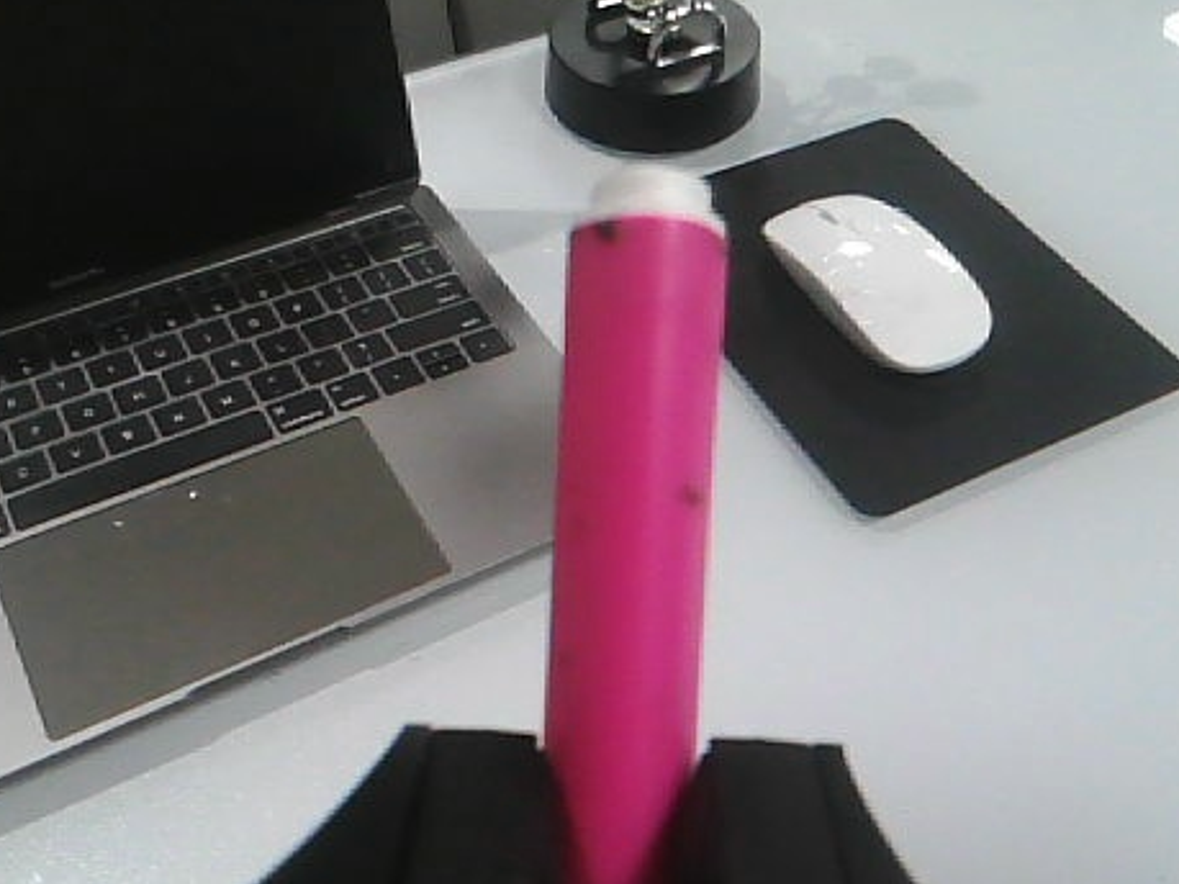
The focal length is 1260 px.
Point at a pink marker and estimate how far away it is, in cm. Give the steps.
Location: (648, 255)
Edge pixels: (549, 687), (697, 695)
Size in pixels = sqrt((697 - 549)^2 + (695 - 687)^2) = 148 px
Physical size: about 1.4 cm
Depth = focal length * physical size / size in pixels = 1260 * 1.4 / 148 = 11.9 cm
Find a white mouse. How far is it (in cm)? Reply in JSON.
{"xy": [869, 265], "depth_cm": 51.6}
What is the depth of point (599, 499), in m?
0.112
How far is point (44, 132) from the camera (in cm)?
47.7
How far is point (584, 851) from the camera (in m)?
0.112
